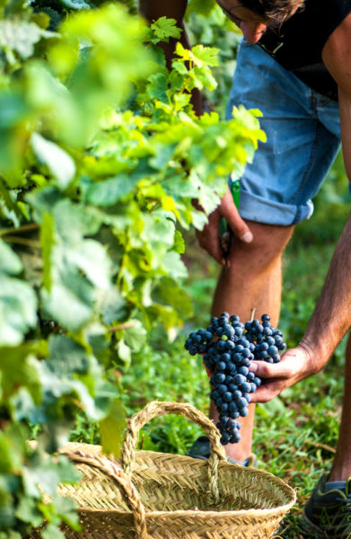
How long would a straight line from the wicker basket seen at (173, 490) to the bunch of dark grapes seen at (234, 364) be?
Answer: About 28 centimeters
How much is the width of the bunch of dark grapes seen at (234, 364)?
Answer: About 17 centimeters
